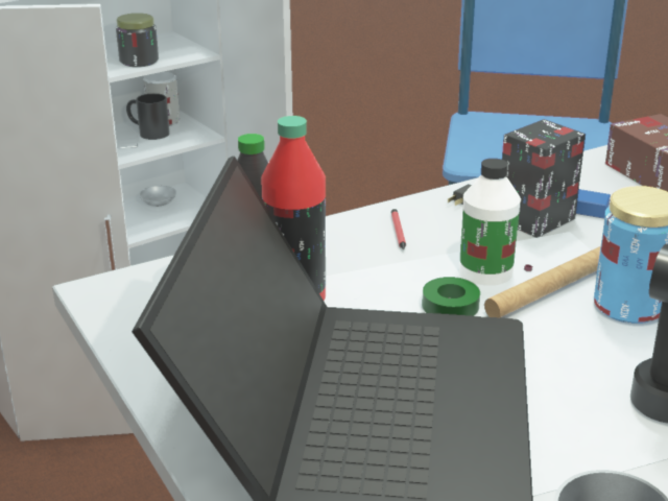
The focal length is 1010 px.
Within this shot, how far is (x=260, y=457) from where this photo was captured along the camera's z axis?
2.795 ft

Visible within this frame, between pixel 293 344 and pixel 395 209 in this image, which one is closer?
pixel 293 344

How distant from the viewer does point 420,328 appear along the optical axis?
1.074 meters

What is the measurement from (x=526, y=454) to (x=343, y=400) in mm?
181

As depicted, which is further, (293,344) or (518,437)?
(293,344)

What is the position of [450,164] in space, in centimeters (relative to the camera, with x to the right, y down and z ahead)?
(28.4, -21.0, 246.5)

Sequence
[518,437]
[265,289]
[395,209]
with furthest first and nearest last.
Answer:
[395,209]
[265,289]
[518,437]

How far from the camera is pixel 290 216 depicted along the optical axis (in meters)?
1.072

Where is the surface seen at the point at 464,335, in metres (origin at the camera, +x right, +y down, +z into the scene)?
(0.138, 0.090, 1.063)

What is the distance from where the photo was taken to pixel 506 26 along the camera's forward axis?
2.632 meters

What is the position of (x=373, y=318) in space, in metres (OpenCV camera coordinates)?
(0.042, 0.074, 1.093)

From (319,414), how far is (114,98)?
1550 millimetres

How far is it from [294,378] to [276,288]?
95mm

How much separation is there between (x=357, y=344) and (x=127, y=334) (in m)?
0.248

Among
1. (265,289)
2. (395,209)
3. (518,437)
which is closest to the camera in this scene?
(518,437)

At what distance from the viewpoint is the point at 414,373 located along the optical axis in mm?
1003

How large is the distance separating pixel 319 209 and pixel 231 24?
3.734 ft

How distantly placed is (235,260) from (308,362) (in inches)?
5.42

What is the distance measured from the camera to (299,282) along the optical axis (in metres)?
1.069

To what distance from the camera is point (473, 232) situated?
45.35 inches

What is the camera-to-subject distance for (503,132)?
2.647 m

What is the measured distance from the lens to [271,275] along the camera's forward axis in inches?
39.92
